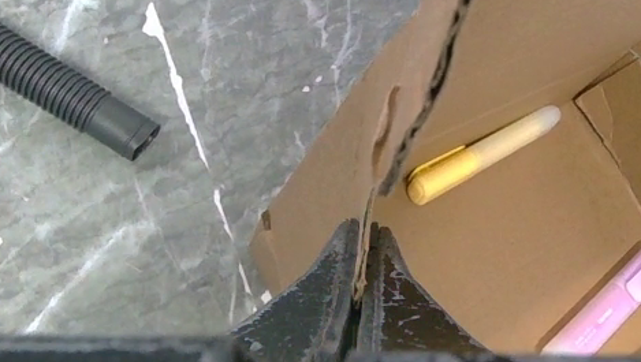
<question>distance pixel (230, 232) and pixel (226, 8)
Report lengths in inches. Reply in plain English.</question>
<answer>The actual distance between pixel (230, 232) and pixel (226, 8) is close to 5.3 inches.</answer>
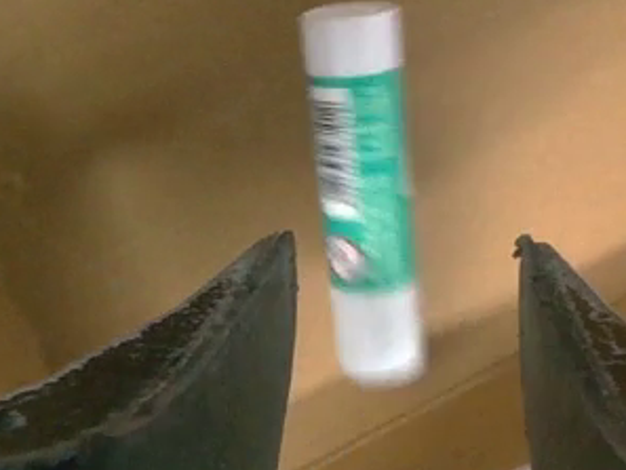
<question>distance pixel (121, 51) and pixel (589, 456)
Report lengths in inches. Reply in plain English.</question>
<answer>The actual distance between pixel (121, 51) and pixel (589, 456) is close to 8.0 inches.</answer>
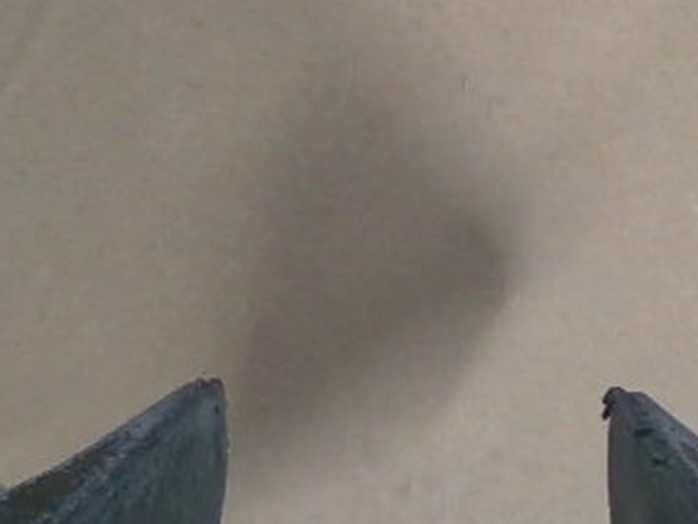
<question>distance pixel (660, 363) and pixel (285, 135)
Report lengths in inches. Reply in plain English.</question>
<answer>The actual distance between pixel (660, 363) and pixel (285, 135) is close to 3.2 inches.</answer>
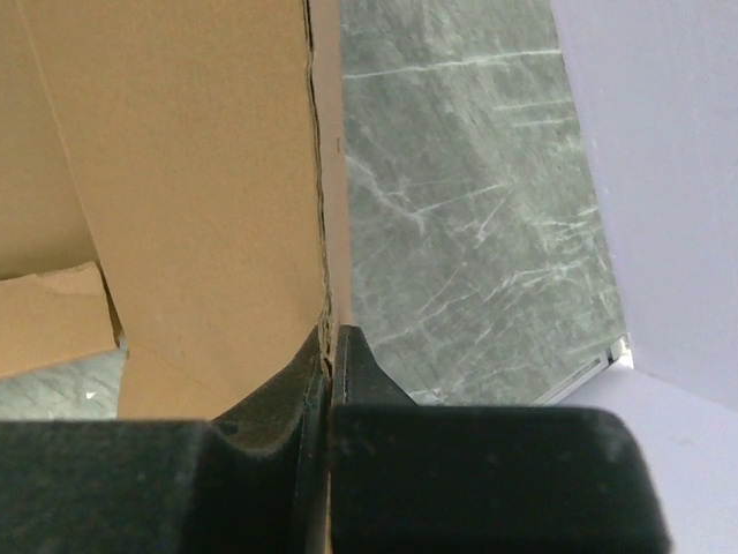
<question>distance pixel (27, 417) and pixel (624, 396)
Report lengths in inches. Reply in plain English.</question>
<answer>The actual distance between pixel (27, 417) and pixel (624, 396) is close to 23.3 inches.</answer>
